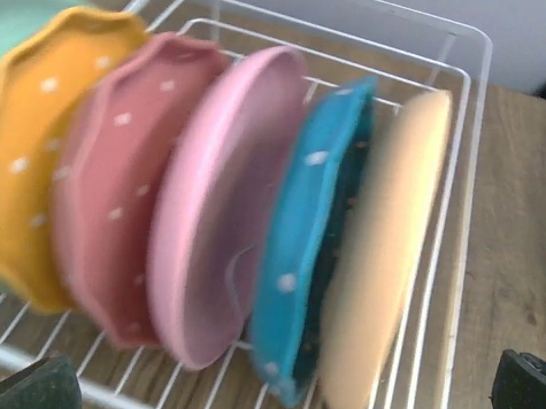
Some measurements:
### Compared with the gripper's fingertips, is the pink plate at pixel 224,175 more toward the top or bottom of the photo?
top

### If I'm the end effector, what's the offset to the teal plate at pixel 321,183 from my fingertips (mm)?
right 15, up 5 and forward 107

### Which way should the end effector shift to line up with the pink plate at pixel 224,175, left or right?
left

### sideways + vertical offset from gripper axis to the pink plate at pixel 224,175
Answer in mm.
left 37 and down 20

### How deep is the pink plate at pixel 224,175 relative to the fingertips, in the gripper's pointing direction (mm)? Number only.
190

